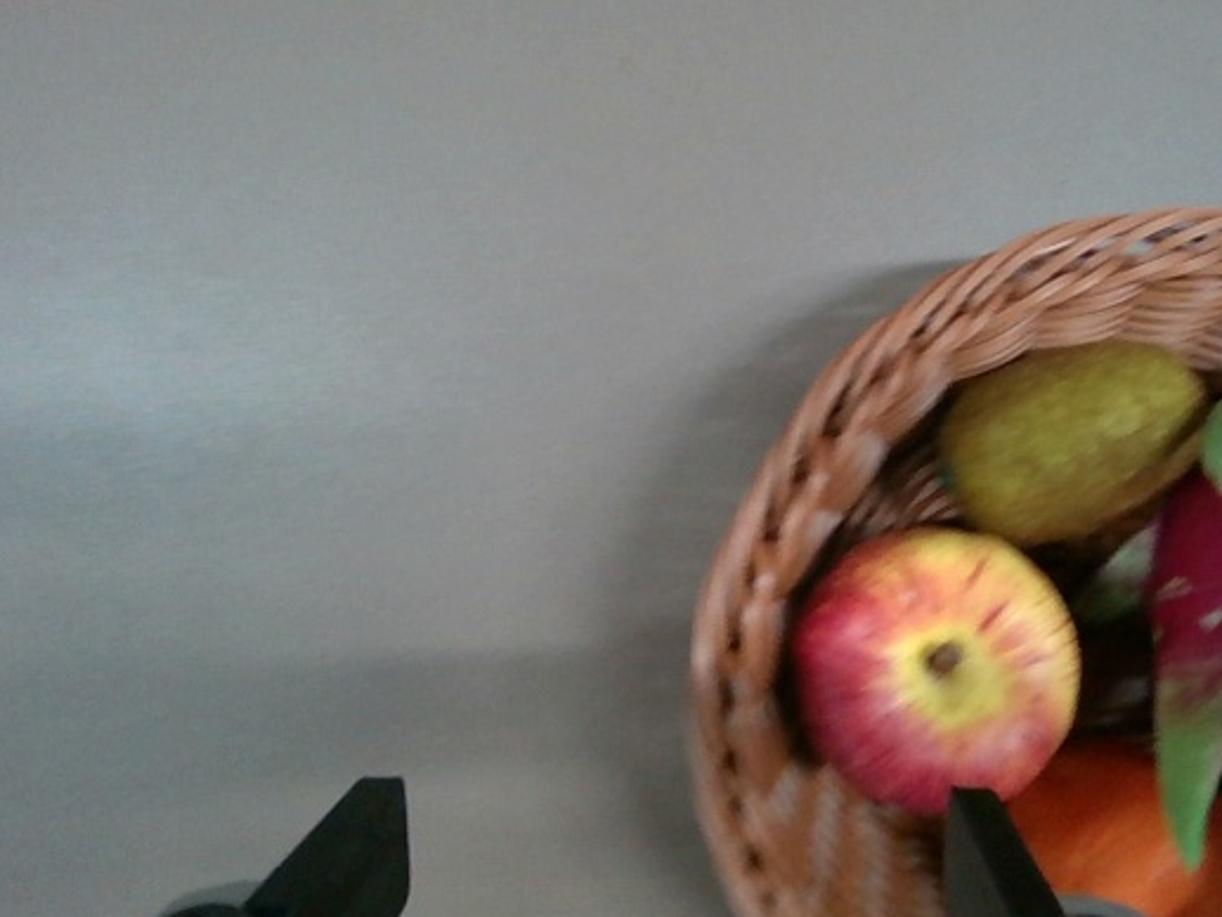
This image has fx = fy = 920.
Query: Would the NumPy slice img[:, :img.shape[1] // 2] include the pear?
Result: no
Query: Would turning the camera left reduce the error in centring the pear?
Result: no
